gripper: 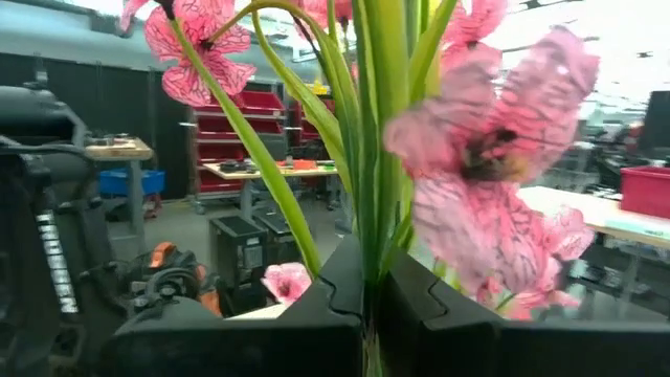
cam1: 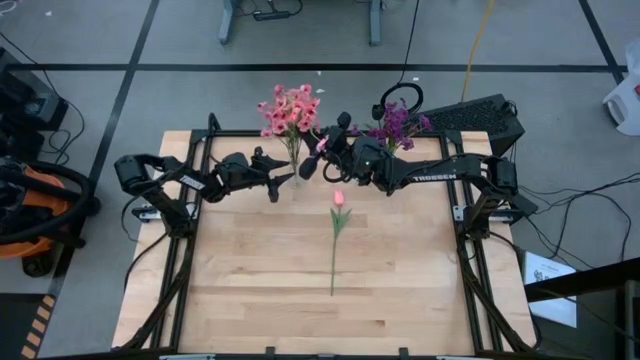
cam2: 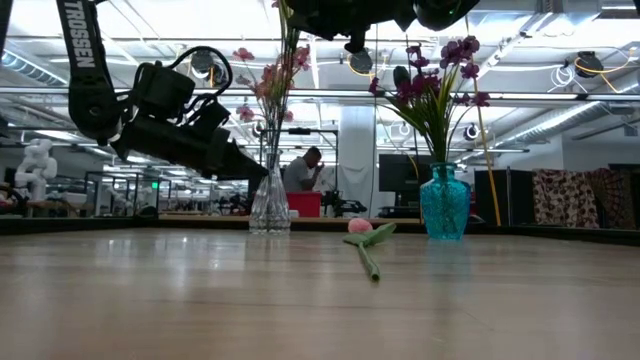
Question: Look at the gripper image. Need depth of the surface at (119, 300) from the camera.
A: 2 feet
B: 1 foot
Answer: B

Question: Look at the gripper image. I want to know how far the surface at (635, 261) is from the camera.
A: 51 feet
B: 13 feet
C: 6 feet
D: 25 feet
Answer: C

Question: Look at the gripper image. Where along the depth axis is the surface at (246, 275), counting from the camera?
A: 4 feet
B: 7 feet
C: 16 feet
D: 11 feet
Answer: B

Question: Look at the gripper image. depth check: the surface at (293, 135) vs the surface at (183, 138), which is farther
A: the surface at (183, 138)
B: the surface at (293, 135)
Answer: B

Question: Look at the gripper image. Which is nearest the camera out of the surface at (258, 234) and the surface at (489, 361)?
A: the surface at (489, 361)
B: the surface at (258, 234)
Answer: A

